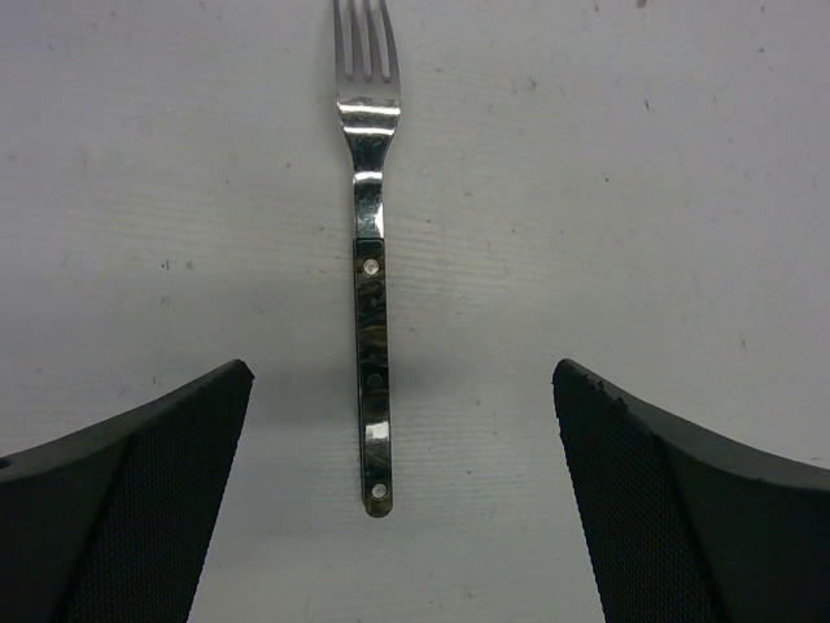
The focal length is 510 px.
fingertips to the metal fork at pixel <367, 81>: 12.1 centimeters
